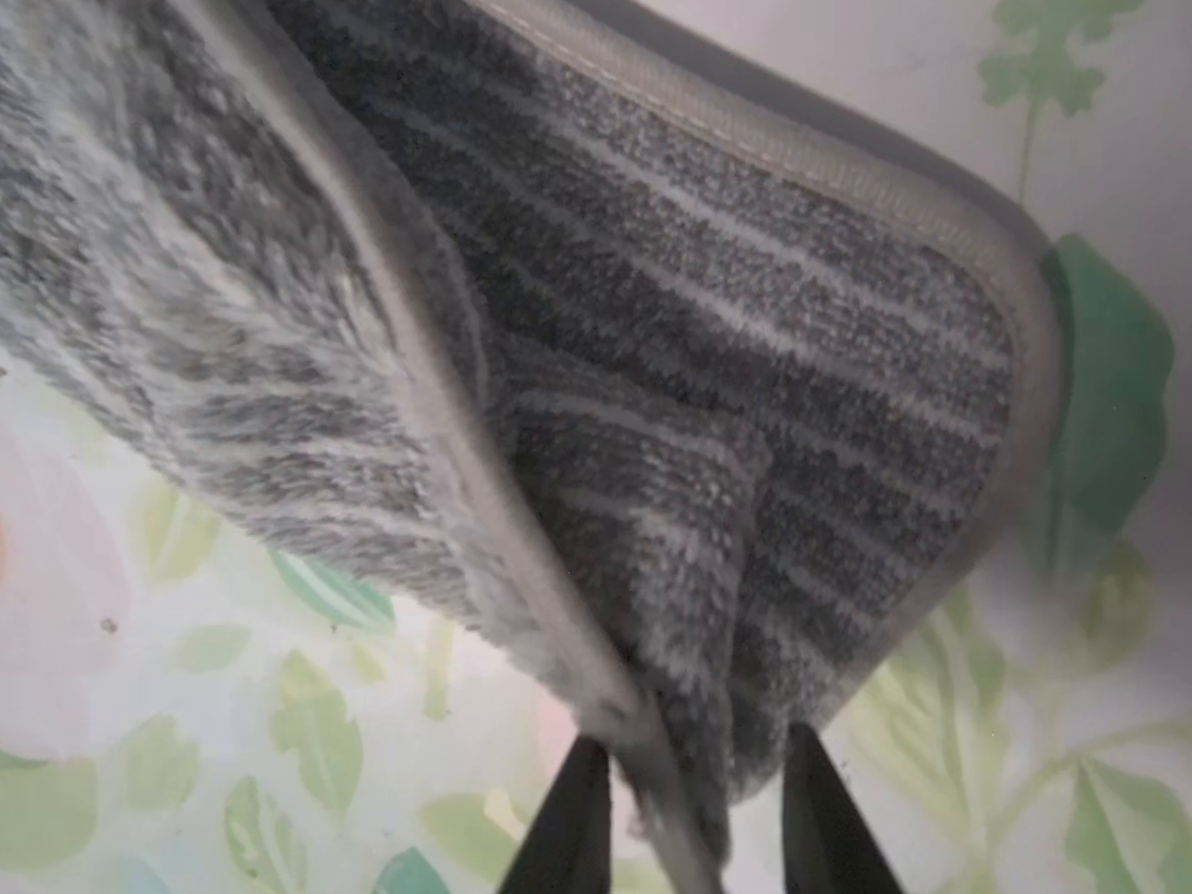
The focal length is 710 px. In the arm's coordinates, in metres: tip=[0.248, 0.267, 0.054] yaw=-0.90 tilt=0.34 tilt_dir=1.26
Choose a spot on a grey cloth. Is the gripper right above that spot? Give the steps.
Grey cloth: at (25, 70)
Going straight down, the gripper lands at: (678, 752)
Error right in the picture ≈ -0.107 m
Error up in the picture ≈ 0.086 m
Picture right, in the arm's axes = (cos(yaw), sin(yaw)) = (cos(-0.90), sin(-0.90)) = (0.622, -0.783)
Picture up, in the arm's axes = (-sin(yaw), cos(yaw)) = (0.783, 0.622)
Move = error right × picture right + error up × picture up = -0.107 × (0.622, -0.783) + 0.086 × (0.783, 0.622) = (0.001, 0.137) m
New position = tip + move = (0.248, 0.267) + (0.001, 0.137) = (0.249, 0.404) m
Distance to move = √(0.001² + 0.137²) = 0.137 m
Lined up (within 0.02 m)? 0.137 ≥ 0.02, so no
